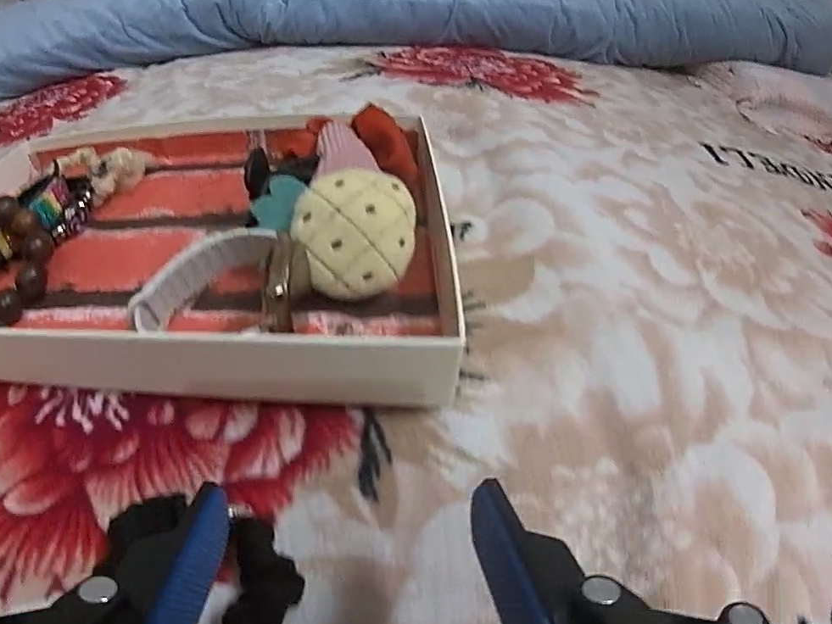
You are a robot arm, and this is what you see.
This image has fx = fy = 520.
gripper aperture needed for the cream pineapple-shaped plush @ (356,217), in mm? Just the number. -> 54
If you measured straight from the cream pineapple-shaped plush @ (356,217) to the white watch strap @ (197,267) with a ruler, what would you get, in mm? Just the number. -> 73
